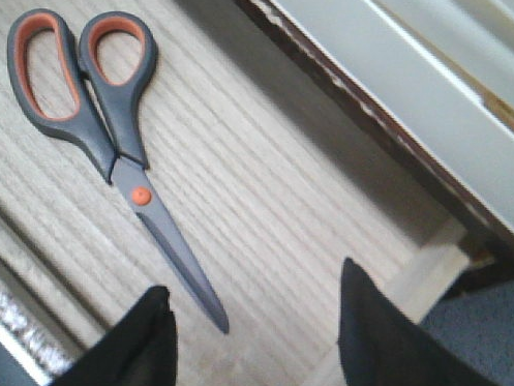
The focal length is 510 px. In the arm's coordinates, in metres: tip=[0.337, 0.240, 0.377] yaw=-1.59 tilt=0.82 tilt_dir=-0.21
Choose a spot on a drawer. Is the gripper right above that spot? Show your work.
Drawer: pixel (276, 189)
Where the gripper would land: (207, 373)
Offset right in the picture ≈ 0.033 m
Offset up in the picture ≈ 0.091 m
Picture right, in the arm's axes = (cos(yaw), sin(yaw)) = (cos(-1.59), sin(-1.59)) = (-0.019, -1.000)
Picture up, in the arm's axes = (-sin(yaw), cos(yaw)) = (1.000, -0.019)
Move = offset right · picture right + offset up · picture up = 0.033 · (-0.019, -1.000) + 0.091 · (1.000, -0.019) = (0.090, -0.035) m
Target = tip + move = (0.337, 0.240) + (0.090, -0.035) = (0.427, 0.205) m
Length of the move = √(0.090² + (-0.035)²) = 0.097 m
Lined up (within 0.02 m)? 0.097 ≥ 0.02, so no
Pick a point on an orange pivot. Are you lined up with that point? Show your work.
Orange pivot: pixel (141, 195)
Where the gripper would land: (207, 373)
Offset right in the picture ≈ -0.037 m
Offset up in the picture ≈ 0.081 m
Picture right, in the arm's axes = (cos(yaw), sin(yaw)) = (cos(-1.59), sin(-1.59)) = (-0.019, -1.000)
Picture up, in the arm's axes = (-sin(yaw), cos(yaw)) = (1.000, -0.019)
Move = offset right · picture right + offset up · picture up = -0.037 · (-0.019, -1.000) + 0.081 · (1.000, -0.019) = (0.082, 0.035) m
Target = tip + move = (0.337, 0.240) + (0.082, 0.035) = (0.419, 0.275) m
Length of the move = √(0.082² + 0.035²) = 0.089 m
Lined up (within 0.02 m)? 0.089 ≥ 0.02, so no
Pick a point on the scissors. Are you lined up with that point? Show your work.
Scissors: pixel (115, 148)
Where the gripper would land: (207, 373)
Offset right in the picture ≈ -0.051 m
Offset up in the picture ≈ 0.106 m
Picture right, in the arm's axes = (cos(yaw), sin(yaw)) = (cos(-1.59), sin(-1.59)) = (-0.019, -1.000)
Picture up, in the arm's axes = (-sin(yaw), cos(yaw)) = (1.000, -0.019)
Move = offset right · picture right + offset up · picture up = -0.051 · (-0.019, -1.000) + 0.106 · (1.000, -0.019) = (0.107, 0.049) m
Target = tip + move = (0.337, 0.240) + (0.107, 0.049) = (0.444, 0.289) m
Length of the move = √(0.107² + 0.049²) = 0.118 m
Lined up (within 0.02 m)? 0.118 ≥ 0.02, so no
